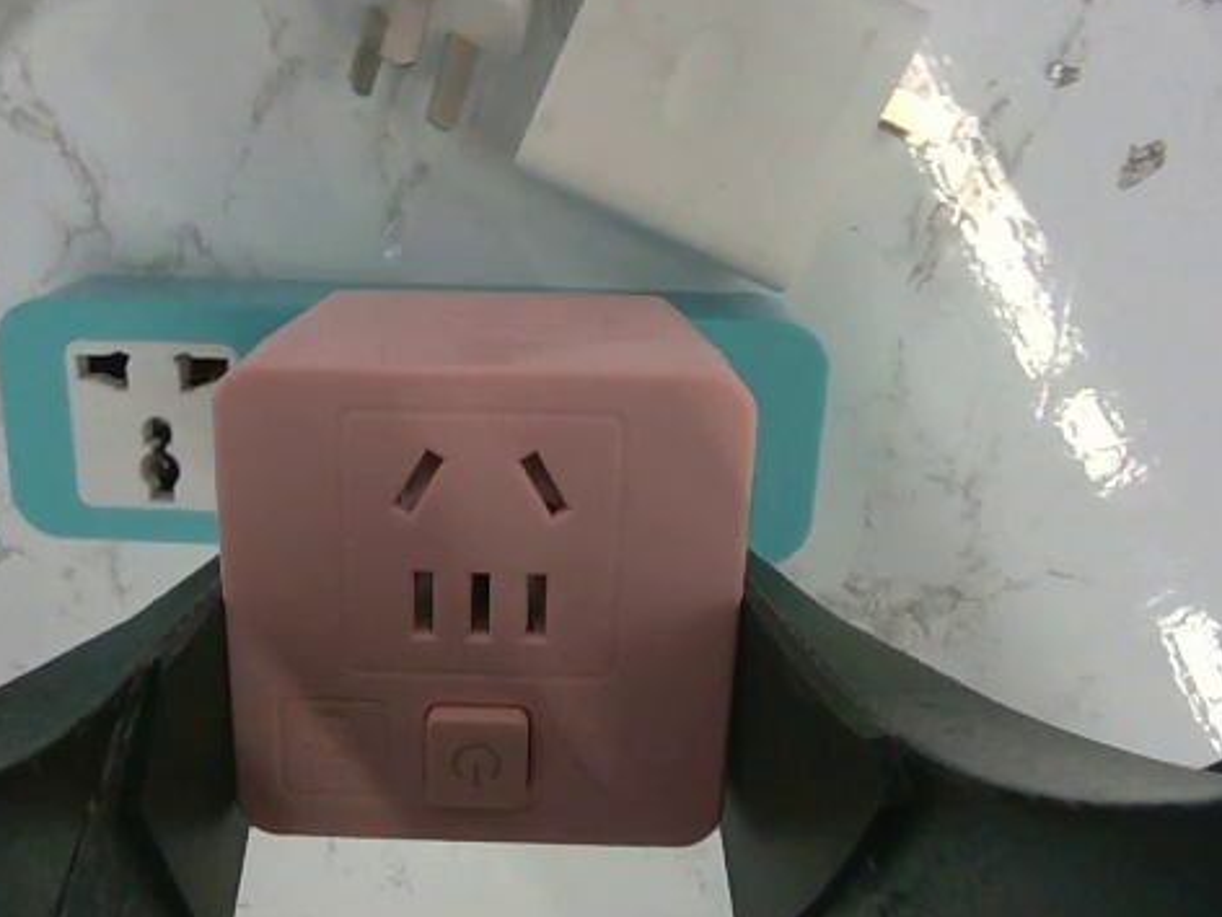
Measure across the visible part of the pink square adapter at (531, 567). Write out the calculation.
Real span ~ 5.7 cm
Opposite edges: (224, 559), (742, 573)
Span in the image = sqrt((742 - 224)**2 + (573 - 559)**2) = 518 px
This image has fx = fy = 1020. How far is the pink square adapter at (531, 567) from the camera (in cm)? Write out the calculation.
Distance = focal length * real span / span in the image = 1020 * 5.7 / 518 = 11.2 cm
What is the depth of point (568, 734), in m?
0.115
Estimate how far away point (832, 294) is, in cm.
21.3
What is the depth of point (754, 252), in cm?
18.1
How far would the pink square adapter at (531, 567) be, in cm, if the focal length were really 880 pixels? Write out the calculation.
Distance = focal length * real span / span in the image = 880 * 5.7 / 518 = 9.7 cm
